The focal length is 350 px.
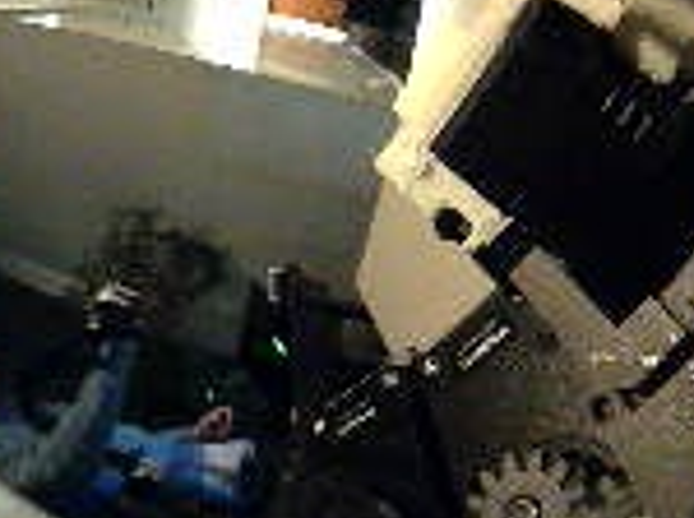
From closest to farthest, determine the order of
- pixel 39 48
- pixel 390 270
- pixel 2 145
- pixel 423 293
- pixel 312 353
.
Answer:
pixel 423 293, pixel 390 270, pixel 312 353, pixel 39 48, pixel 2 145

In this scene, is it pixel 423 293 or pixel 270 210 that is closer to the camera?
pixel 423 293

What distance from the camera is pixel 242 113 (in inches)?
66.01

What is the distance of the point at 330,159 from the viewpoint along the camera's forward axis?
1.875 m

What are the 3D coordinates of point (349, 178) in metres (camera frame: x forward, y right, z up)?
(1.946, 0.018, 0.445)

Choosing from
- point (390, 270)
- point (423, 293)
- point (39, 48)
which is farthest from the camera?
point (39, 48)

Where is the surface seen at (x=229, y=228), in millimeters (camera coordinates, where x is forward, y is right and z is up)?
(2041, -697, 157)

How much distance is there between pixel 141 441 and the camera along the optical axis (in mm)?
868

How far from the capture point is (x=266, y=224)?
2.046 m

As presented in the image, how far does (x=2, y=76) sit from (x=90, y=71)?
744 mm

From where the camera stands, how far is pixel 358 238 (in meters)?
2.165

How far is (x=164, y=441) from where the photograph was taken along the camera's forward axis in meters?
0.919

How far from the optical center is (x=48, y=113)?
1.530m

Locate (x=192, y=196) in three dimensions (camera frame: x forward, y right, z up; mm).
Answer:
(1907, -895, 327)

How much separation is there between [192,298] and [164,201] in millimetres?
706

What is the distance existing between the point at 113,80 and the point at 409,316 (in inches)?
76.25

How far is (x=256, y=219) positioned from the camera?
6.641 feet

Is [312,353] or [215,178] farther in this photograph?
[215,178]

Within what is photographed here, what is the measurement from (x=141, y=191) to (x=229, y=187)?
55.6cm

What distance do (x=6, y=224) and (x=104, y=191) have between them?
1062 millimetres

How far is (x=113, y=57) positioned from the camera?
4.654 feet

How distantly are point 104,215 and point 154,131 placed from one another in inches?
27.73

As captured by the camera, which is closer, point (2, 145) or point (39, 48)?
point (39, 48)
